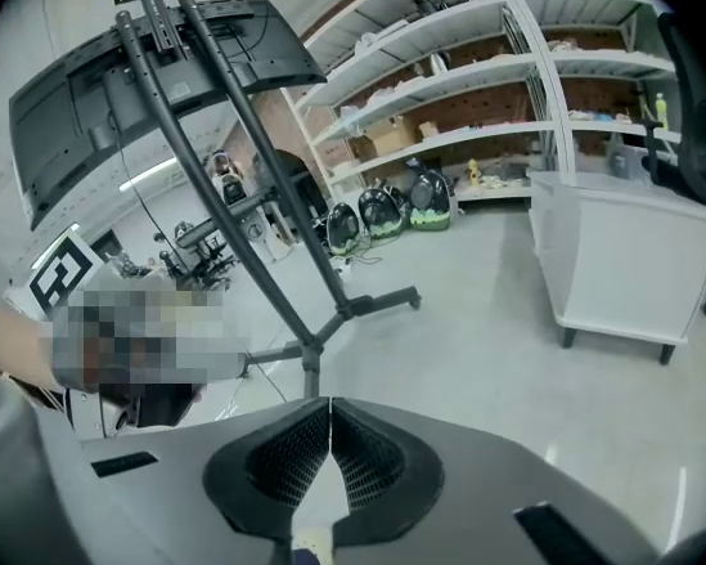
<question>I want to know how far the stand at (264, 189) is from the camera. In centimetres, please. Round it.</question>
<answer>Roughly 55 cm.</answer>
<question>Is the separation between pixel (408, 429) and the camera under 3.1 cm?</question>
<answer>No.</answer>
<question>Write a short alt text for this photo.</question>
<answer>A wide-angle view from a gripper of a bright room with a pale floor, a large screen on a wheeled frame, a white cabinet and storage shelves.</answer>
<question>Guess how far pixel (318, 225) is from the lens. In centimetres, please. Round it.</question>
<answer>Roughly 159 cm.</answer>
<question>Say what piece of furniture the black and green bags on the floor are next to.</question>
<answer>The black and green bags are next to the white shelving unit.</answer>
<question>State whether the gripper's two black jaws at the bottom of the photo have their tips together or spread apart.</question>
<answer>The tips of the gripper's jaws are together.</answer>
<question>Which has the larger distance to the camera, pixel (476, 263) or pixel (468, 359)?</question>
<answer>Pixel (476, 263).</answer>
